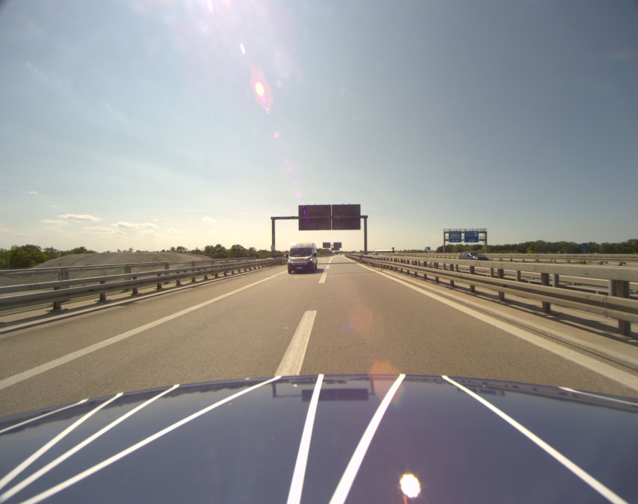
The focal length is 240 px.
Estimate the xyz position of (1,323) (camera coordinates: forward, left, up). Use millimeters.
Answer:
(6028, 7825, -1771)

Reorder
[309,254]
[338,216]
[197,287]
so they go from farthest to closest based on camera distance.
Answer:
[338,216]
[309,254]
[197,287]

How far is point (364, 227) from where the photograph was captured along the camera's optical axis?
1484 inches

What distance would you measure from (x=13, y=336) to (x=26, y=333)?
0.23 metres

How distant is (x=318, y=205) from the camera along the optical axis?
1532 inches

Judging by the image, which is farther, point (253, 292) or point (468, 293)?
point (253, 292)

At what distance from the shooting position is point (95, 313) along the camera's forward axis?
7234mm

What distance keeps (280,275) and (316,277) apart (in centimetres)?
389

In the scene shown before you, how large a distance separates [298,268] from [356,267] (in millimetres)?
8694

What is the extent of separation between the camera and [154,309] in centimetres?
778

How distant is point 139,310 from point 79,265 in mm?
94511

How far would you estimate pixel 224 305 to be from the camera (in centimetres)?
813

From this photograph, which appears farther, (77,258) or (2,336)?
(77,258)

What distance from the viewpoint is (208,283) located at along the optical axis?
13.7 metres

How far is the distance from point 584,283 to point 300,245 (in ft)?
55.8

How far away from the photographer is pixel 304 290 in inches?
417

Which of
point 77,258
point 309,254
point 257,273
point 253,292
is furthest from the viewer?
point 77,258

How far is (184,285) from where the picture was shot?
12.7 metres

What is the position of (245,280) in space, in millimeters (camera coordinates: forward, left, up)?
(15802, 4798, -1838)

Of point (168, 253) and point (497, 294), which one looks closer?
point (497, 294)

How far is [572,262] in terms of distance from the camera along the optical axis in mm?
22127

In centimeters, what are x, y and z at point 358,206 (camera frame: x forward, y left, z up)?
(3859, -640, 731)

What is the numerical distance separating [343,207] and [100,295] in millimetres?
33753
